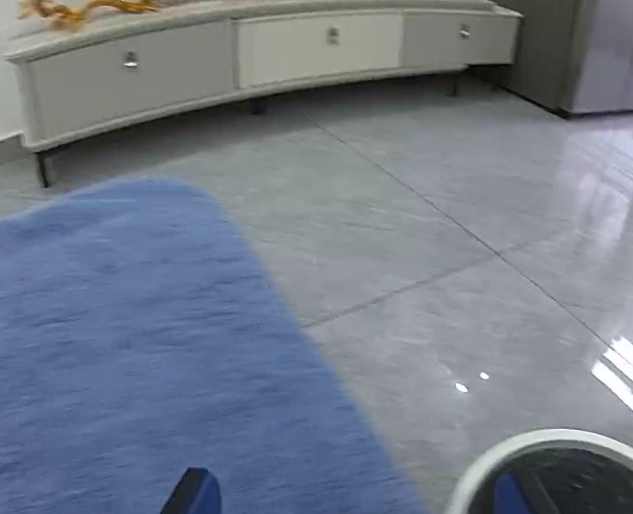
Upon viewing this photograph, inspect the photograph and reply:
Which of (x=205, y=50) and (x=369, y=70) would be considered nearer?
(x=205, y=50)

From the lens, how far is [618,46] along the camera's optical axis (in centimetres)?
177.7

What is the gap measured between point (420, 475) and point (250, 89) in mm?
1267

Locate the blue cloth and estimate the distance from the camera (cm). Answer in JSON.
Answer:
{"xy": [21, 410], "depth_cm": 20.4}

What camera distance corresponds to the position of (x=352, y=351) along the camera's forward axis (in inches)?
34.52

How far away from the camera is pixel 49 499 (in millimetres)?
170

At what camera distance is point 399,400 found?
0.79 metres

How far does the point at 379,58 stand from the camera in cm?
172.7

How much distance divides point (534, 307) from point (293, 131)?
96.5 centimetres

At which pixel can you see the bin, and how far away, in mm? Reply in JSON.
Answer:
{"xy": [582, 445], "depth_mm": 424}

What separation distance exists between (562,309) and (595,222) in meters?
0.44

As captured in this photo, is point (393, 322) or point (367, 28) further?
point (367, 28)

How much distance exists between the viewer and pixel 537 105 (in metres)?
2.04

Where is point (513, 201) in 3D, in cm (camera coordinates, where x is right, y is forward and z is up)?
(51.7, 133.0, 15.8)

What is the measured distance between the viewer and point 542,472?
0.44 meters

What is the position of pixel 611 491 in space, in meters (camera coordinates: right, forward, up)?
(0.289, 0.420, -0.222)

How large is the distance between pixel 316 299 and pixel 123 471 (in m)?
0.81

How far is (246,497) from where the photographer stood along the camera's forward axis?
176 mm

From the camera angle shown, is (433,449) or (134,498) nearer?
(134,498)
